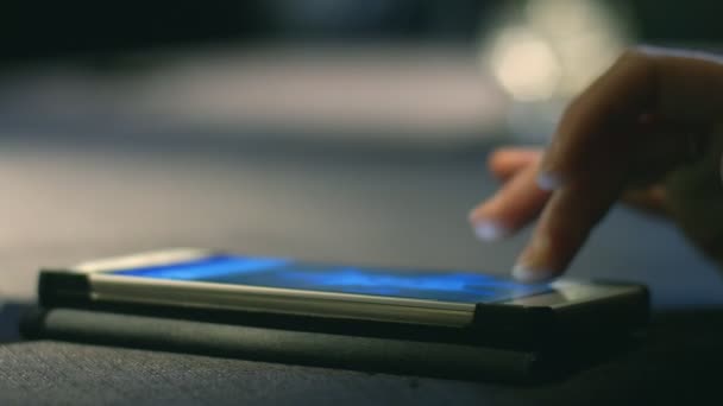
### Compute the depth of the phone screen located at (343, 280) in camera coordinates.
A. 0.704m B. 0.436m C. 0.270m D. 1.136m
B

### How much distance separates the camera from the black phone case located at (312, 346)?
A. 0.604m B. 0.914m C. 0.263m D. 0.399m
D

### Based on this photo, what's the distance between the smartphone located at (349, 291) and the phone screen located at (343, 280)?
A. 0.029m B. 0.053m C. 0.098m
A

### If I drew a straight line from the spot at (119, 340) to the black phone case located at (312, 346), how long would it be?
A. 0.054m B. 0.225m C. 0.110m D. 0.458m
A

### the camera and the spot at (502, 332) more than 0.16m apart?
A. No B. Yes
B

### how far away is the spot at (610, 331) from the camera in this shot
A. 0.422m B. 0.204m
A

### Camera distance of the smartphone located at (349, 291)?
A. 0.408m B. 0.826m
A

